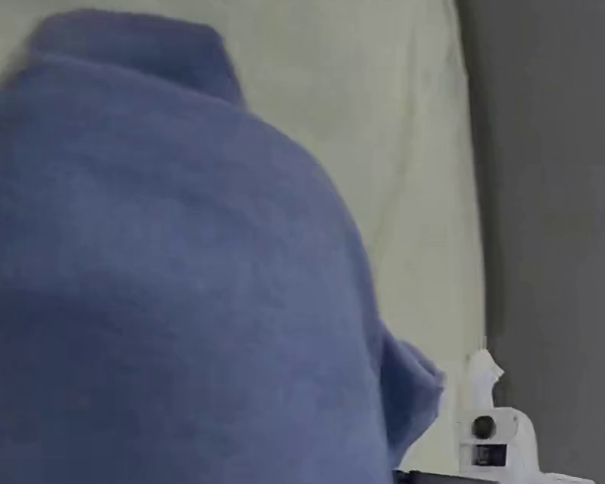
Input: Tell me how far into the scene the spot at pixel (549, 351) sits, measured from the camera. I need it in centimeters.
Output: 77.5 centimeters
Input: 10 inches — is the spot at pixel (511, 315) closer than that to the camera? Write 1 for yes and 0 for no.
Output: 0
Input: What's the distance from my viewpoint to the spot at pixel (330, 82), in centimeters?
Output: 20.6 centimeters
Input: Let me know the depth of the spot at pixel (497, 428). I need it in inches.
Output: 8.6 inches
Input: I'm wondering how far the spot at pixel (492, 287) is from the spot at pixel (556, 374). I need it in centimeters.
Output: 23.3 centimeters
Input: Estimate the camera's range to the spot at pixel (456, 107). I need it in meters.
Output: 0.701 meters
